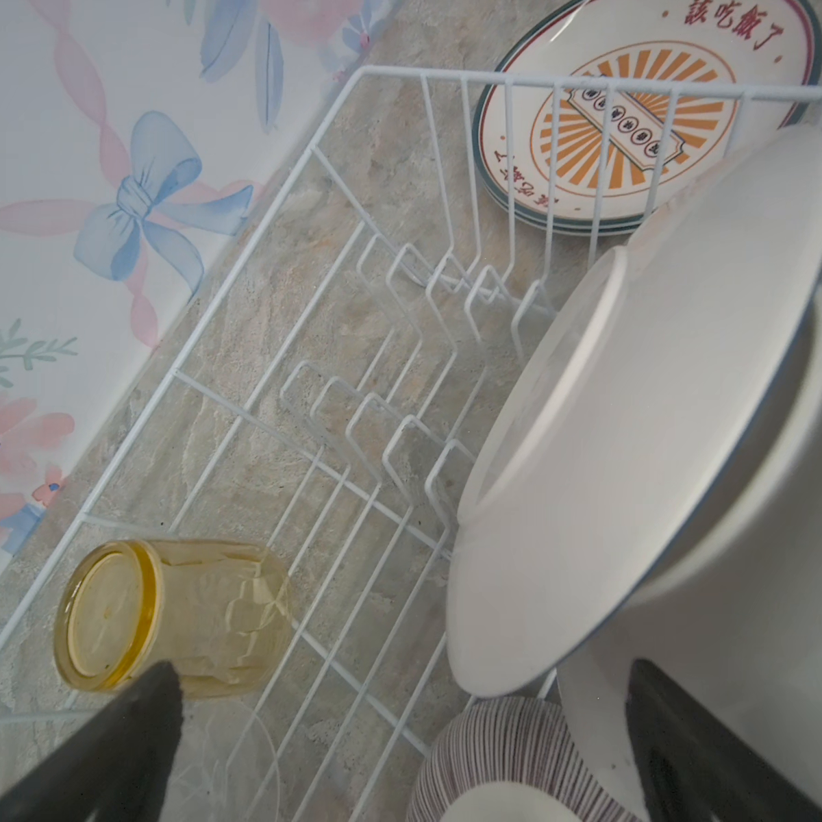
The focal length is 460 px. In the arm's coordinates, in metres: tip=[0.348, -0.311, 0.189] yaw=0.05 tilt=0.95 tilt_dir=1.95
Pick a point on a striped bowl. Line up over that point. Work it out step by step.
Striped bowl: pixel (503, 754)
Spot straight below the gripper: (477, 671)
Error right in the picture ≈ -0.004 m
Error up in the picture ≈ -0.028 m
Picture right, in the arm's axes = (cos(yaw), sin(yaw)) = (cos(0.05), sin(0.05)) = (0.999, 0.050)
Picture up, in the arm's axes = (-sin(yaw), cos(yaw)) = (-0.050, 0.999)
Move = error right × picture right + error up × picture up = -0.004 × (0.999, 0.050) + (-0.028) × (-0.050, 0.999) = (-0.003, -0.028) m
Goal = tip + move = (0.348, -0.311) + (-0.003, -0.028) = (0.345, -0.339) m
Length of the move = √((-0.003)² + (-0.028)²) = 0.028 m
Lined up already (within 0.02 m)? 0.028 ≥ 0.02, so no
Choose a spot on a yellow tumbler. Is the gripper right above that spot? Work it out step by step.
Yellow tumbler: pixel (175, 616)
Spot straight below the gripper: (477, 671)
Error right in the picture ≈ -0.144 m
Error up in the picture ≈ 0.019 m
Picture right, in the arm's axes = (cos(yaw), sin(yaw)) = (cos(0.05), sin(0.05)) = (0.999, 0.050)
Picture up, in the arm's axes = (-sin(yaw), cos(yaw)) = (-0.050, 0.999)
Move = error right × picture right + error up × picture up = -0.144 × (0.999, 0.050) + 0.019 × (-0.050, 0.999) = (-0.145, 0.012) m
Goal = tip + move = (0.348, -0.311) + (-0.145, 0.012) = (0.203, -0.299) m
Length of the move = √((-0.145)² + 0.012²) = 0.145 m
Lined up (within 0.02 m)? 0.145 ≥ 0.02, so no
